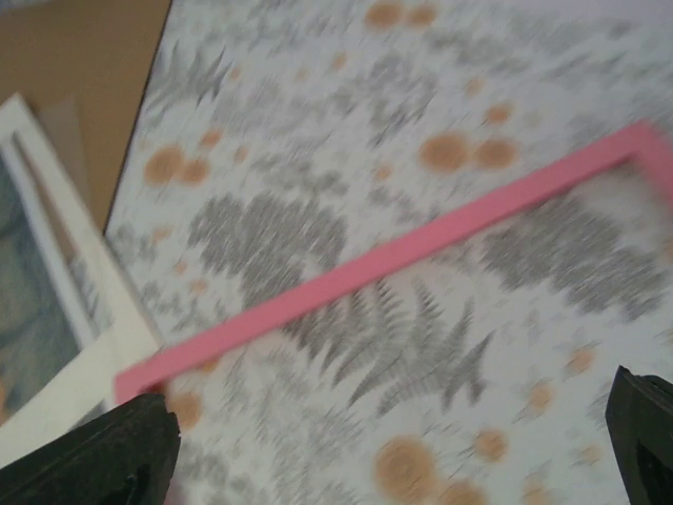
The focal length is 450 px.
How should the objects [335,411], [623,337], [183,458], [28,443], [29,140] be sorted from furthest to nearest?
[29,140]
[28,443]
[183,458]
[335,411]
[623,337]

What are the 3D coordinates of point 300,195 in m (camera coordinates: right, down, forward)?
(-0.030, -0.049, 0.395)

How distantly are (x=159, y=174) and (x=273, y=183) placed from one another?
13.2cm

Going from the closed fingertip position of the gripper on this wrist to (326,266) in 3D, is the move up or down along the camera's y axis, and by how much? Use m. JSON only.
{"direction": "up", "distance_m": 0.024}

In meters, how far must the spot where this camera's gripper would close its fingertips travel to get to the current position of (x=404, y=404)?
0.217

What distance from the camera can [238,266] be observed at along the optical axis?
1.275ft

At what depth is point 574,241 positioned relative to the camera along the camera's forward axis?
298 millimetres

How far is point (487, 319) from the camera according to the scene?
0.300 meters

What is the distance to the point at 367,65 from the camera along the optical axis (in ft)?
1.399

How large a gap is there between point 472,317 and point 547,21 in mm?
271

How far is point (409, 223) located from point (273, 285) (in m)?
0.119

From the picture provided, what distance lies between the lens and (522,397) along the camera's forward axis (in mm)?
274

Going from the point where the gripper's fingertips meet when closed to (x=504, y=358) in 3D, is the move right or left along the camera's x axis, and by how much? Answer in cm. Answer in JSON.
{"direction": "right", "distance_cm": 9.9}

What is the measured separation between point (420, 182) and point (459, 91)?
3.66 inches

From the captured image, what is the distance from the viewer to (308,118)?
42.6cm

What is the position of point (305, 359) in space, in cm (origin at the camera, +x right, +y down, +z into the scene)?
(-2.2, 7.9, 33.6)

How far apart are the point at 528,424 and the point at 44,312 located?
428mm

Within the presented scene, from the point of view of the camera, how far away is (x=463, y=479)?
0.269m

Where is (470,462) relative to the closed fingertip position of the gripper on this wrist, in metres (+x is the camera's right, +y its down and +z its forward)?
(0.072, 0.095, 0.176)

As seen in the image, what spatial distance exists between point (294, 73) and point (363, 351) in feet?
0.949

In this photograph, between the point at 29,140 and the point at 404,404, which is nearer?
the point at 404,404

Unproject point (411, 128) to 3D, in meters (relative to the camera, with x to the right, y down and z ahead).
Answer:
(0.065, -0.105, 0.382)

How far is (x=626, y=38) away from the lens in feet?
1.124

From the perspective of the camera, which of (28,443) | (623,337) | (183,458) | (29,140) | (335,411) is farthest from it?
(29,140)

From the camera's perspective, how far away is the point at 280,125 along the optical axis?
43.5 centimetres

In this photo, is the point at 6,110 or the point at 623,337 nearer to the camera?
the point at 623,337

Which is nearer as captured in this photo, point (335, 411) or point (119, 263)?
point (335, 411)
